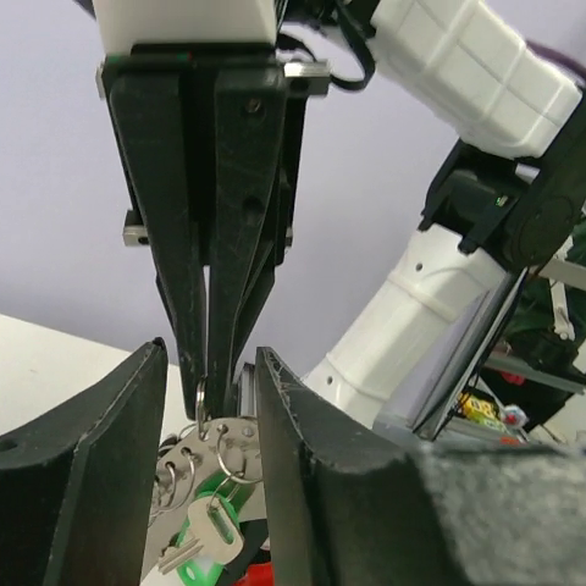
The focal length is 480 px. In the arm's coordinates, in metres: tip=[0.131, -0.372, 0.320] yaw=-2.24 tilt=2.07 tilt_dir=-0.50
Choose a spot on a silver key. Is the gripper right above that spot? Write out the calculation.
Silver key: at (214, 536)
Where the gripper would land: (155, 508)
Error right in the image ≈ 0.022 m
Error up in the image ≈ -0.004 m
Image right, in the arm's axes = (cos(yaw), sin(yaw)) = (cos(-2.24), sin(-2.24)) = (-0.620, -0.784)
Image up, in the arm's axes = (-sin(yaw), cos(yaw)) = (0.784, -0.620)
Move = error right * image right + error up * image up = 0.022 * (-0.620, -0.784) + (-0.004) * (0.784, -0.620) = (-0.017, -0.015) m
Goal = tip + move = (0.131, -0.372) + (-0.017, -0.015) = (0.114, -0.387) m
Distance to move = sqrt((-0.017)^2 + (-0.015)^2) = 0.023 m
Lined up (within 0.02 m)? 0.023 >= 0.02, so no
